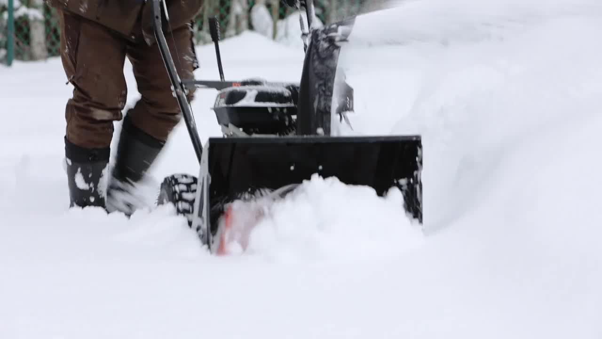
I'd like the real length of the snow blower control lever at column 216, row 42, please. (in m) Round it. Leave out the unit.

0.2

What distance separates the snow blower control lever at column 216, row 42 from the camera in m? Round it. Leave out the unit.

3.1

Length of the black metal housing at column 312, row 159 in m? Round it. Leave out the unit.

0.6

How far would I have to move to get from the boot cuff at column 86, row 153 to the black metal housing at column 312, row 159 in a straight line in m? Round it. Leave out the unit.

0.8

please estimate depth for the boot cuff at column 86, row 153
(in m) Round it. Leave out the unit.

3.0

